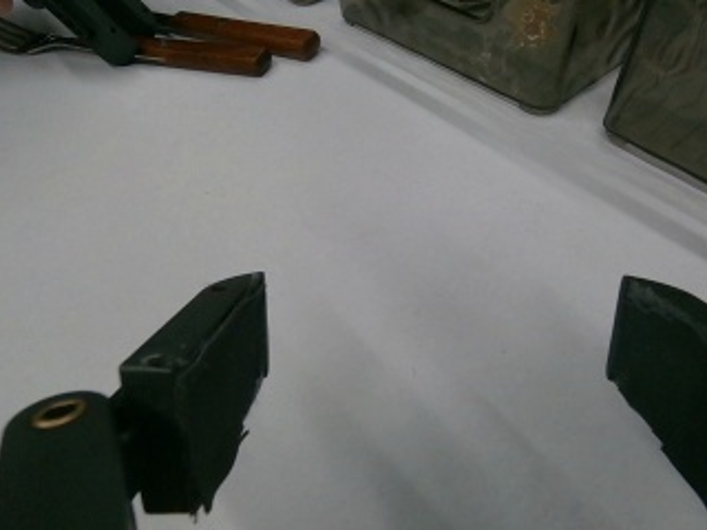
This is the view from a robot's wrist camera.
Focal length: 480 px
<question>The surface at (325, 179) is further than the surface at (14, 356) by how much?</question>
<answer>The surface at (325, 179) is 35 mm farther back.</answer>
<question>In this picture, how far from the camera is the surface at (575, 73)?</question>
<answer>The surface at (575, 73) sits about 198 mm away.</answer>
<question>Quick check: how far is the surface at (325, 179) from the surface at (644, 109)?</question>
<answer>Just about 124 mm.</answer>
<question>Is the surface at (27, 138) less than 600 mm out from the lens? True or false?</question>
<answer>True</answer>
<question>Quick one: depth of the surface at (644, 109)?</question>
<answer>Looks like 171 mm.</answer>
